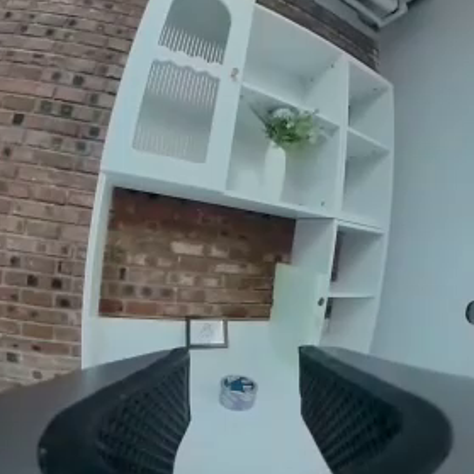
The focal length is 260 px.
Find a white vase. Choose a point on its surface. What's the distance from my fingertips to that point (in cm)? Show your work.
Where the fingertips would meet: pixel (262, 335), depth ≈ 11.0 cm
White vase: pixel (272, 179), depth ≈ 79.1 cm
Forward = object depth - fingertip depth = 79.1 - 11.0 = 68.1 cm
Right of the fingertips ≈ 8.0 cm
Down from the fingertips ≈ -17.3 cm
Straight-line distance = √(forward² + right² + down²) = √(68.1² + 8.0² + (-17.3)²) = 70.7 cm
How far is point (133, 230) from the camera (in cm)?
85.5
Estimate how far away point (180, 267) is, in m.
0.93
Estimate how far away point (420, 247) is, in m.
1.08
